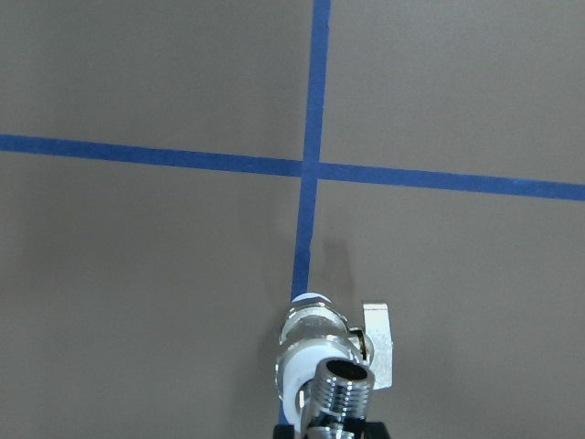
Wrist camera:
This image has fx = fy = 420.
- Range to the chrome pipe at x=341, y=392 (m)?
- Approx. 0.139 meters
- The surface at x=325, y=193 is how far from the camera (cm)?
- Approx. 26.0 centimeters
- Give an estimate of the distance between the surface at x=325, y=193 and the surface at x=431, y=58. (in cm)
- Approx. 10.1 centimeters
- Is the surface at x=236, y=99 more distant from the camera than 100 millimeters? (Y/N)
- Y
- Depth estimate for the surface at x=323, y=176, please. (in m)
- Approx. 0.259 meters
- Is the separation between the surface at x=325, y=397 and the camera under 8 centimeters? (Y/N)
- N
